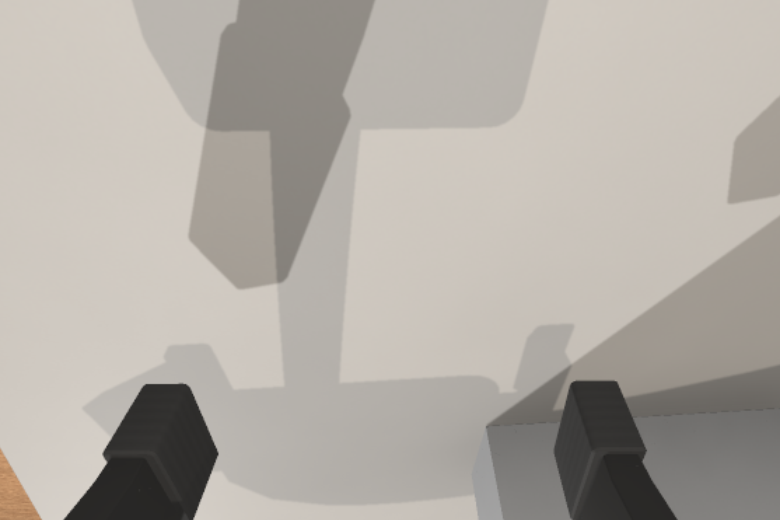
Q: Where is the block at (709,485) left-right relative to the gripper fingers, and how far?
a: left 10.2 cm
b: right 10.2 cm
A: b
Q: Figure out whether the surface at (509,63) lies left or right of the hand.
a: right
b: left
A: a
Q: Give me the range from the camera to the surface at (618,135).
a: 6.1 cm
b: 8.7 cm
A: b
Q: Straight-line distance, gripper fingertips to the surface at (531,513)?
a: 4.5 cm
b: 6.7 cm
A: b
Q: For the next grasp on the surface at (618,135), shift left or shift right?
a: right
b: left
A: a
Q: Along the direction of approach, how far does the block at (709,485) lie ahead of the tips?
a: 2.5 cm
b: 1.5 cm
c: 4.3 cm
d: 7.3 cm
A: b
